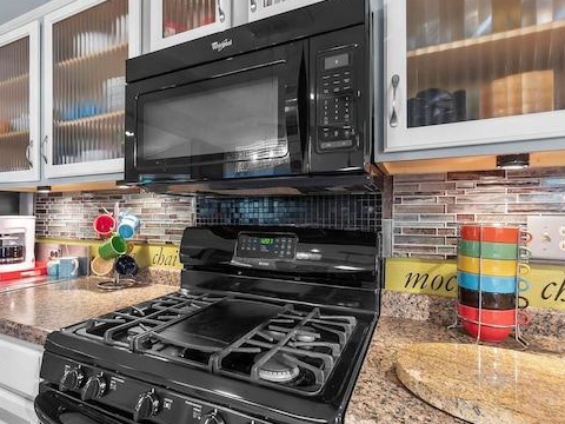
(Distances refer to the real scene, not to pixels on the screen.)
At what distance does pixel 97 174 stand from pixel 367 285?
1135 millimetres

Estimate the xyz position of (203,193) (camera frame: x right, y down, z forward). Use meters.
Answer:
(-0.33, -0.07, 1.42)

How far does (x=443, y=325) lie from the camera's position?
3.68ft

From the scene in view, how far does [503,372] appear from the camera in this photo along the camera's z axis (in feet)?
2.37

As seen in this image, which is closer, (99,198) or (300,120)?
(300,120)

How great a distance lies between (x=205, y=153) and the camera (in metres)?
1.10

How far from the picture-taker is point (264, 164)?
101 cm

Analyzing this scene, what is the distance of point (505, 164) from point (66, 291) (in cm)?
168

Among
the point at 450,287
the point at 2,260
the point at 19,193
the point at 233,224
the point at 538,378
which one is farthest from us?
the point at 19,193

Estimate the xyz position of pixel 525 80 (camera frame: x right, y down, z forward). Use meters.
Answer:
(0.56, -0.30, 0.85)

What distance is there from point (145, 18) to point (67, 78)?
494 mm

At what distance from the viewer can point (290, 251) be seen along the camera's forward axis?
124cm

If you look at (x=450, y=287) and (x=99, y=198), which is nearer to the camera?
(x=450, y=287)

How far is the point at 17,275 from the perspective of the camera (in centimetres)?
173

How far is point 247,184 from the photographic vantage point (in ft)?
3.50

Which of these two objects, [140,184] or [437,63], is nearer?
[437,63]

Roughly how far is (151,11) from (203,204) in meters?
0.77

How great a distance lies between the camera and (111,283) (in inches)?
63.0

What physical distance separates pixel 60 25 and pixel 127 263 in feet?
3.64

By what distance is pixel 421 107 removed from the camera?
3.06ft

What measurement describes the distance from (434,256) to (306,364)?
63 cm

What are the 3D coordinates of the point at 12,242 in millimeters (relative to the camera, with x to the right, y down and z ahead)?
(-1433, 159, 1774)

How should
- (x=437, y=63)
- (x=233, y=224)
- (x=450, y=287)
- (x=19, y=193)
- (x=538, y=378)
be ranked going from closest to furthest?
1. (x=538, y=378)
2. (x=437, y=63)
3. (x=450, y=287)
4. (x=233, y=224)
5. (x=19, y=193)
